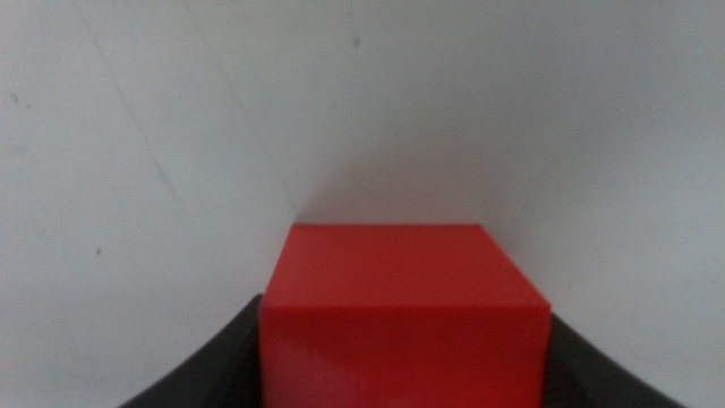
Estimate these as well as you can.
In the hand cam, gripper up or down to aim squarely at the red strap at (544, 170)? not in the image
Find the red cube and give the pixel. (402, 300)
